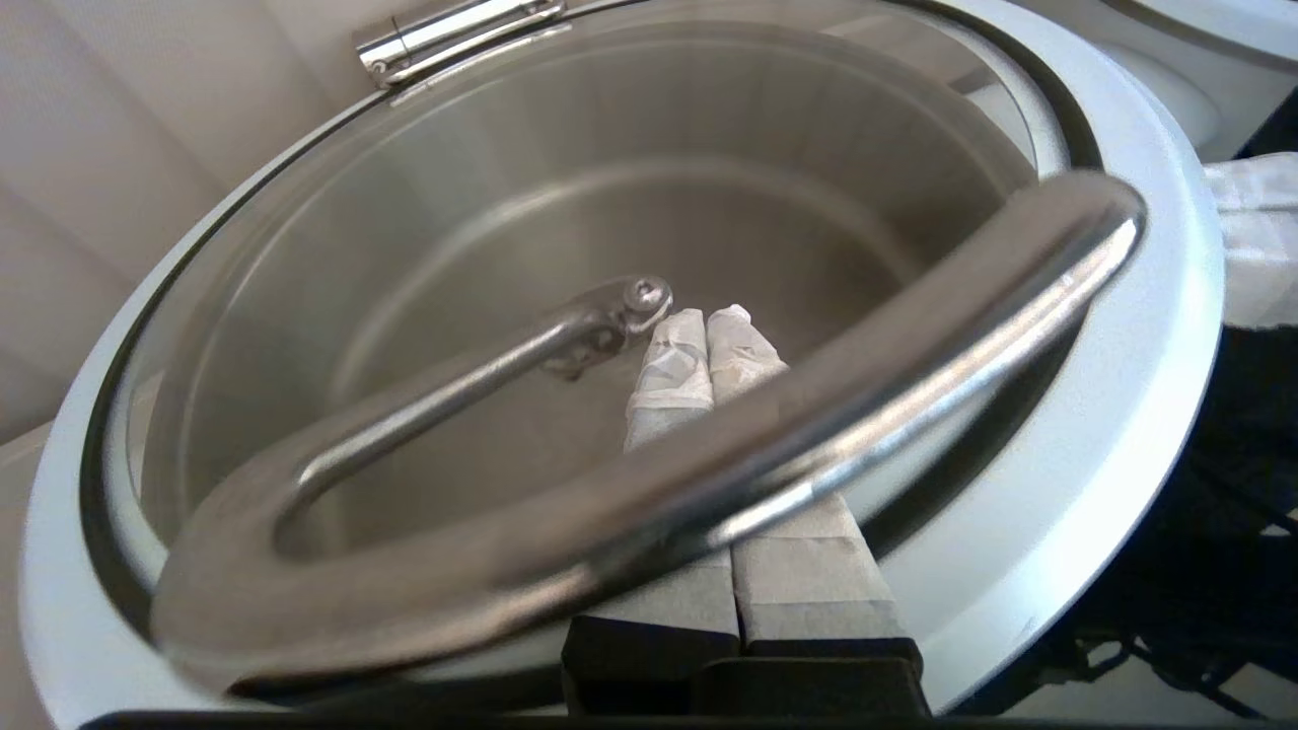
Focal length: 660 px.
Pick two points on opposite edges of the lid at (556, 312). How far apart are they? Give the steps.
Physical size: about 28.7 cm
Opposite edges: (115, 509), (1015, 109)
Size in pixels = sqrt((1015 - 115)^2 + (509 - 109)^2) = 985 px
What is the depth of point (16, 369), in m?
0.38
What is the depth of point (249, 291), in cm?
27.7
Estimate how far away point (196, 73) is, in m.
0.33
